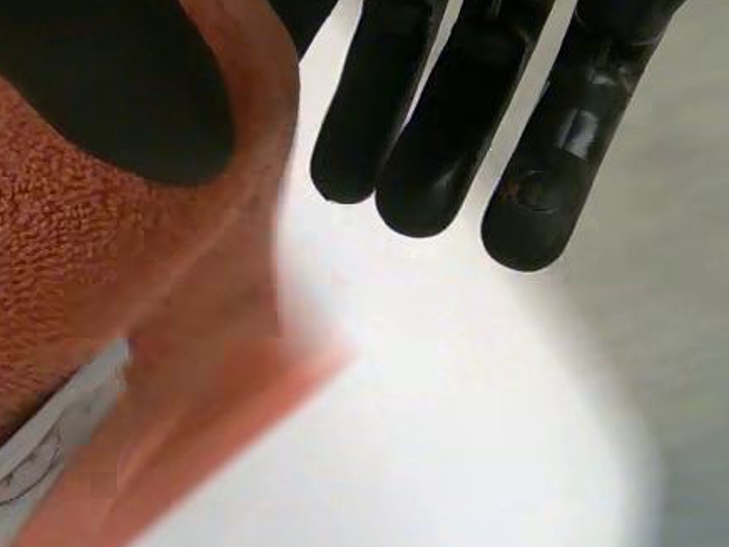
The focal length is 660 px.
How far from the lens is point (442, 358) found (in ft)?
1.483

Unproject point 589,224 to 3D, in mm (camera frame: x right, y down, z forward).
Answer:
(210, -46, 630)

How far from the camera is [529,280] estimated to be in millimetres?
566

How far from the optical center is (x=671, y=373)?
25.24 inches

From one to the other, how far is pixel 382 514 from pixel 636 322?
0.375 metres

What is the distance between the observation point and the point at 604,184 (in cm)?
61.0

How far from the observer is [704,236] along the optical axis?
586 mm

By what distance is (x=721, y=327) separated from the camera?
607 millimetres

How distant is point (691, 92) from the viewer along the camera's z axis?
55.4cm

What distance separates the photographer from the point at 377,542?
1.188 feet

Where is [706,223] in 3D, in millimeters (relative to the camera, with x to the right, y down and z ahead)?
(295, -44, 583)

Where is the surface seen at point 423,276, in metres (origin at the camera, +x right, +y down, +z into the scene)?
(0.041, 0.002, 0.466)

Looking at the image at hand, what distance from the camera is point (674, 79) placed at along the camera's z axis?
0.556 m
